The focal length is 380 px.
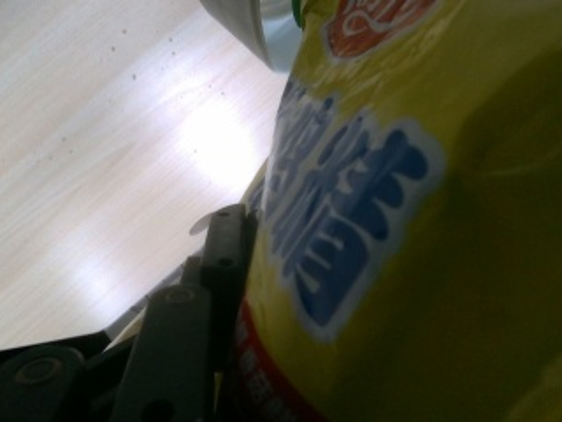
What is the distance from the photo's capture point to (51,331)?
14.54 inches

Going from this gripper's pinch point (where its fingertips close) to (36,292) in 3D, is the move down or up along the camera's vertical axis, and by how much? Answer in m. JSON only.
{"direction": "down", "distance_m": 0.063}

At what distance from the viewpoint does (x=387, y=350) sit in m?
0.055

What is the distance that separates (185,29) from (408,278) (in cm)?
22.5

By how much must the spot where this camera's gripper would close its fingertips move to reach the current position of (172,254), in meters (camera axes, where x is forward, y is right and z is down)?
(0.315, -0.122, 0.043)

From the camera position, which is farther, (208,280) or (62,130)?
(62,130)

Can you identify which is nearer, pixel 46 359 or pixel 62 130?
pixel 46 359

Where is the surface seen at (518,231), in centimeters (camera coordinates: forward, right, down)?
(5.0, 2.9, 0.3)

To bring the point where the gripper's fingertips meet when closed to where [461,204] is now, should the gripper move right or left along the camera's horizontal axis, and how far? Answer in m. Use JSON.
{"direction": "right", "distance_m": 0.024}

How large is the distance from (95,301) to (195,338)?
1.220 ft

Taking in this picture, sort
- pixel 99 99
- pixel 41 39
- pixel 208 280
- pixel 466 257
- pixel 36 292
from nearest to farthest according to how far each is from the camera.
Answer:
pixel 466 257 → pixel 208 280 → pixel 41 39 → pixel 99 99 → pixel 36 292

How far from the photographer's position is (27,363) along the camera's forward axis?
63 mm

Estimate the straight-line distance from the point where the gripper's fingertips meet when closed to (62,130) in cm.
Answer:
17.6

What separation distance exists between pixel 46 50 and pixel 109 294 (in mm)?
280

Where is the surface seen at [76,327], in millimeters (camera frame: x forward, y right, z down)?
(399, -224, 128)

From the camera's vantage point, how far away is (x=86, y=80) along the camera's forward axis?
0.675 ft

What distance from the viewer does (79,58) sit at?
0.196m

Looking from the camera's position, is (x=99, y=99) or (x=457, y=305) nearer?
(x=457, y=305)

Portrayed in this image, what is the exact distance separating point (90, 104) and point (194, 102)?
76 millimetres

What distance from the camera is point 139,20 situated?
20.5cm

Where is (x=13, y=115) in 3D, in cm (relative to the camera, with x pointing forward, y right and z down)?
(19.2, -14.4, -5.1)

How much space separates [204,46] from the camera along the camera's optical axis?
246mm

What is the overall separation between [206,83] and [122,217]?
0.133 meters

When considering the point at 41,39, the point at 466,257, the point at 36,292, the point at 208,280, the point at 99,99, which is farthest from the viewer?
the point at 36,292

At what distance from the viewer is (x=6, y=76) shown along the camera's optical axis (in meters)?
0.176

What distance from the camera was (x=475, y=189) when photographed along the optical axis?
51 mm
